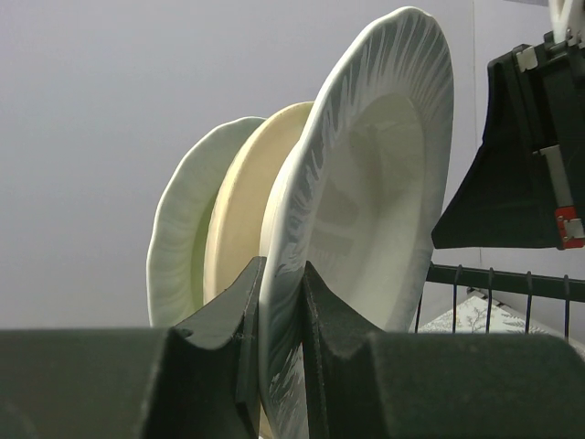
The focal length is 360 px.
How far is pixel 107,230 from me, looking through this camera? Its depth is about 0.387 meters.
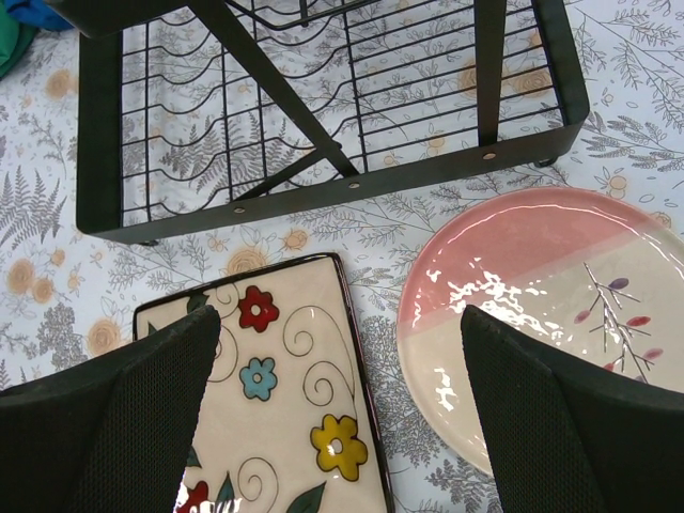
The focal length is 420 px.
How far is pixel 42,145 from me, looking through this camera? Its depth is about 0.498 meters.
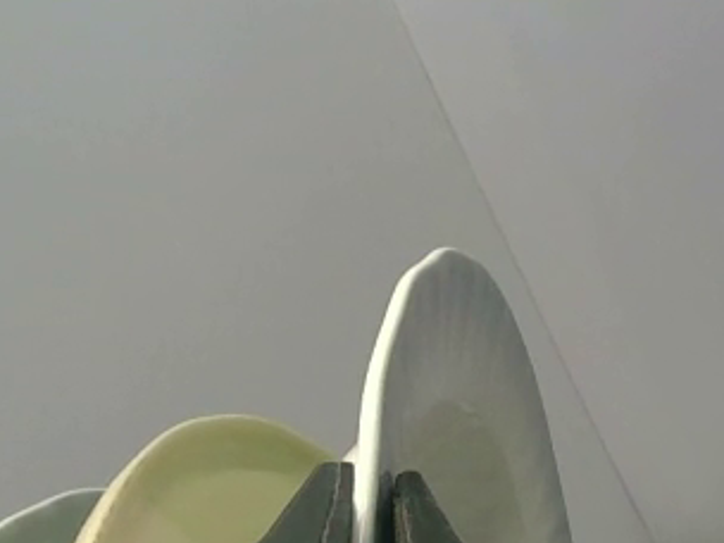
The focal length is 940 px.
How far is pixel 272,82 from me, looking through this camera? Its depth is about 0.524 meters.
